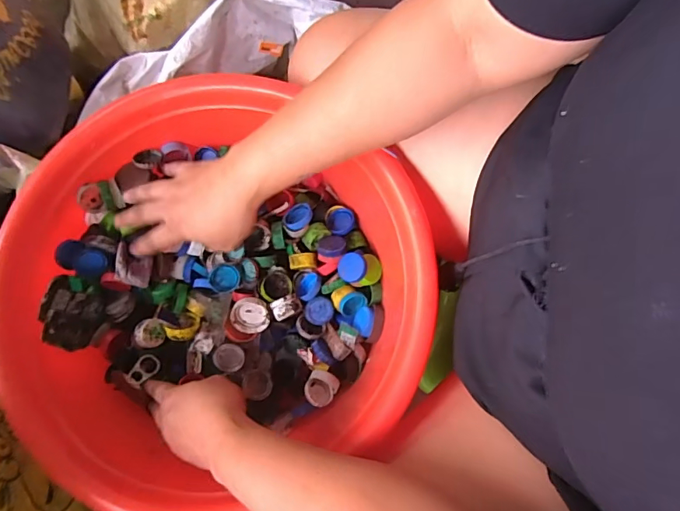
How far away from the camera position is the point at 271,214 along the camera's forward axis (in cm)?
50.2

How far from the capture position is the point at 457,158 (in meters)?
0.420

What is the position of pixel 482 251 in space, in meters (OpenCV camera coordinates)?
(0.112, -0.003, 0.362)

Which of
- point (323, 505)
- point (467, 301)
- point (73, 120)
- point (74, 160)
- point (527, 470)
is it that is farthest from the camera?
point (73, 120)

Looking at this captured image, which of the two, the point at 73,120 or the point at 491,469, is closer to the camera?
the point at 491,469

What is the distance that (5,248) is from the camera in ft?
1.383

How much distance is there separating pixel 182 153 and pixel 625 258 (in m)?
0.425

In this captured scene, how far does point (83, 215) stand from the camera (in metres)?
0.466

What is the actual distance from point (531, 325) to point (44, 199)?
1.442 ft

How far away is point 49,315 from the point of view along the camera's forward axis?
0.447 meters

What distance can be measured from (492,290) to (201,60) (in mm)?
463

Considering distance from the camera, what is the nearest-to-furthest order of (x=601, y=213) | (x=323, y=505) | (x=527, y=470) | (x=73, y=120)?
(x=601, y=213) < (x=323, y=505) < (x=527, y=470) < (x=73, y=120)

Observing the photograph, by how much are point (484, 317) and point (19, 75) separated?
59.2 centimetres

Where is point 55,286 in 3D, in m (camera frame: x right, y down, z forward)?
(-0.278, 0.030, 0.449)

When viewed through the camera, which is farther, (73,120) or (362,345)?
(73,120)

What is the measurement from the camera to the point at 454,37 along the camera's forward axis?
292 millimetres

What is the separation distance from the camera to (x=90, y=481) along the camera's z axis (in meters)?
0.372

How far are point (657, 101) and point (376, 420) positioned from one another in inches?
10.95

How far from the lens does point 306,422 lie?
1.580 feet

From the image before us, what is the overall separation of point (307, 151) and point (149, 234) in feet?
0.602

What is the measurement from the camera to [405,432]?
391mm

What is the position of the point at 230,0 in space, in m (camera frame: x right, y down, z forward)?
(-0.131, -0.305, 0.551)

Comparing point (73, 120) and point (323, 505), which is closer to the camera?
point (323, 505)
